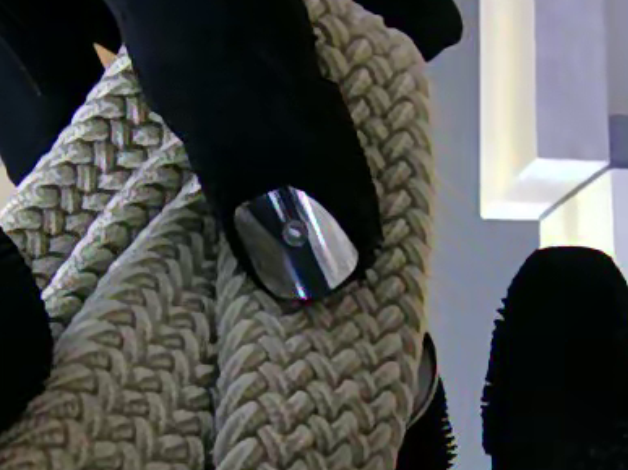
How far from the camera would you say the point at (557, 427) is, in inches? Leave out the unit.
4.5
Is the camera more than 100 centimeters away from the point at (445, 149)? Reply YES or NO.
NO
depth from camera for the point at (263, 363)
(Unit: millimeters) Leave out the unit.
110
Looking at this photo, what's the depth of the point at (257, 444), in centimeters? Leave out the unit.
10.4
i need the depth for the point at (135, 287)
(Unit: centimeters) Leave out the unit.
11.0
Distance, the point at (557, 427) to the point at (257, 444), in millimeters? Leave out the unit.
40
